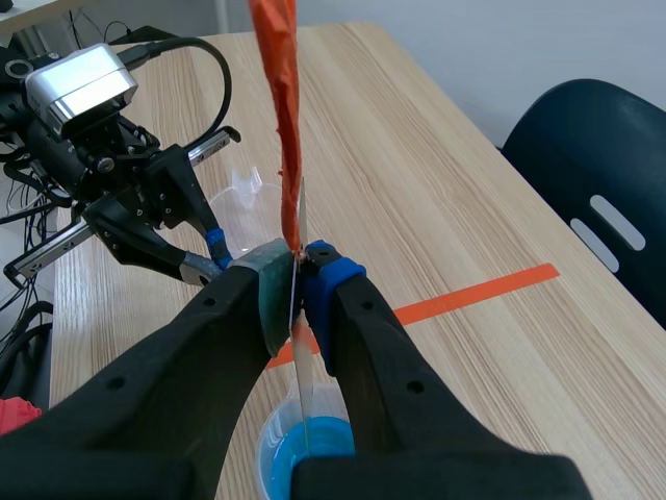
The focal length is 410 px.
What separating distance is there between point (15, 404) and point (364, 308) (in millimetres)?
359

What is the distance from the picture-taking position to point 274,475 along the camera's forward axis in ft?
0.959

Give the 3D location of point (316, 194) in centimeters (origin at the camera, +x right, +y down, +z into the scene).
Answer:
(-3.0, -7.0, 53.3)

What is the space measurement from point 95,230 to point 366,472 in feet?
0.830

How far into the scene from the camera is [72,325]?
1.304 feet

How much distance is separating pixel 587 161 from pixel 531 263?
0.263m

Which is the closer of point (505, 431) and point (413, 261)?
point (505, 431)

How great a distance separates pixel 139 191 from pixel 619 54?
37.97 inches

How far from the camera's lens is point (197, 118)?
61.6cm

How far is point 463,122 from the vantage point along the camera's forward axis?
2.158 feet

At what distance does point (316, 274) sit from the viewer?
105mm

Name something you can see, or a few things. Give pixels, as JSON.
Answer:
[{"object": "blue solution", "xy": [314, 449]}, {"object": "orange strip", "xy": [278, 103]}, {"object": "plate", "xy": [303, 353]}]

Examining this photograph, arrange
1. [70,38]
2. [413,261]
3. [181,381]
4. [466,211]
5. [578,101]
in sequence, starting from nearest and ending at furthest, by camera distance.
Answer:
[181,381]
[413,261]
[466,211]
[578,101]
[70,38]

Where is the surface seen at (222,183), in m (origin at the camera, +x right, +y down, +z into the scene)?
(-0.154, -0.084, 0.534)

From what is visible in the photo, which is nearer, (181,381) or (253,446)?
(181,381)

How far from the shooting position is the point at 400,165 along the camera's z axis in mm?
581

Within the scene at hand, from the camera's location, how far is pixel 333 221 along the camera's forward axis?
50.5cm

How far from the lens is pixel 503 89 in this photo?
1003 mm
